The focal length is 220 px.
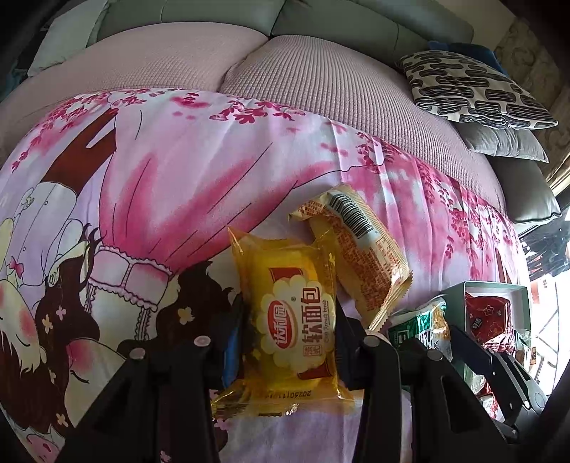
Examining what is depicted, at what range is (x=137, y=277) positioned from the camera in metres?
0.114

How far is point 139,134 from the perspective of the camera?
0.491ft

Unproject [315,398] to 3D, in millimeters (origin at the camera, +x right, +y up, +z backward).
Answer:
(15, -73, -85)

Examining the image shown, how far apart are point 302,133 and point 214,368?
213 millimetres

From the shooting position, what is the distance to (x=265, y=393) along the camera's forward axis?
0.087 m

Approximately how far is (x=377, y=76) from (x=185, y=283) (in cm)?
52.5

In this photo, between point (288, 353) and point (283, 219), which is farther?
point (283, 219)

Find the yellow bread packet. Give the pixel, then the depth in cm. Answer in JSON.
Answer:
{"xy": [295, 321], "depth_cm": 9.1}

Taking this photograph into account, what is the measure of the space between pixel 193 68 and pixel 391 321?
430 mm

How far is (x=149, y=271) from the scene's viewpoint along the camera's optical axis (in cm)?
11.8

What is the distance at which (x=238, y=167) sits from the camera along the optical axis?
0.164 meters

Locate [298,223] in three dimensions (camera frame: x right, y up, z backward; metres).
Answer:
(0.011, 0.016, -0.159)

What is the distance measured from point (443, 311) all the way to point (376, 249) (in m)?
0.090

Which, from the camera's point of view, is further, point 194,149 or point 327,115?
point 327,115

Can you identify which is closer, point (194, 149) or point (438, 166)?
point (194, 149)

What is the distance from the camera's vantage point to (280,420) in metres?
0.103

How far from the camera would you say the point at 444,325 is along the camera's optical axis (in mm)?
128

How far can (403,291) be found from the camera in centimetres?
13.2
